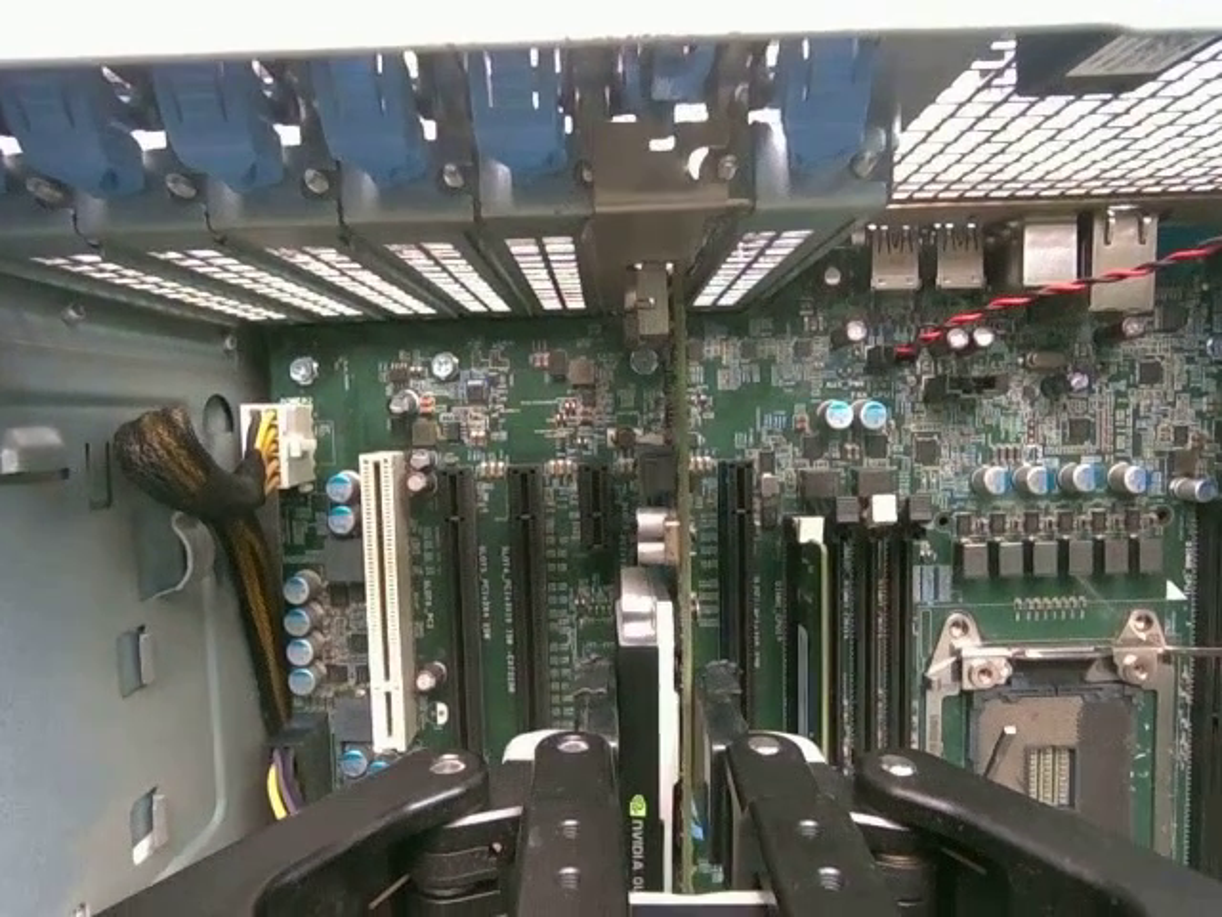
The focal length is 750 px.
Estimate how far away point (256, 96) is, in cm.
10.0
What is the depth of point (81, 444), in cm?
15.3
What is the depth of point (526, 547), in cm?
22.1
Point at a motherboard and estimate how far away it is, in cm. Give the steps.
Location: (944, 535)
Edge pixels: (281, 508), (1195, 563)
Apparent size = √((1195 − 281)² + (563 − 508)²) = 916 px
Real size ≈ 27.6 cm
Depth = focal length × real size / apparent size = 750 × 27.6 / 916 = 22.6 cm
